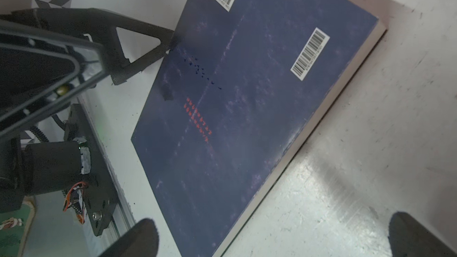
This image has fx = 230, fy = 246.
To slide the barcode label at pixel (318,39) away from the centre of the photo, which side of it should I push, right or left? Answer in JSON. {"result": "left"}
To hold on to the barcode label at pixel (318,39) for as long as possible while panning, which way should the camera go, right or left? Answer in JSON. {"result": "right"}
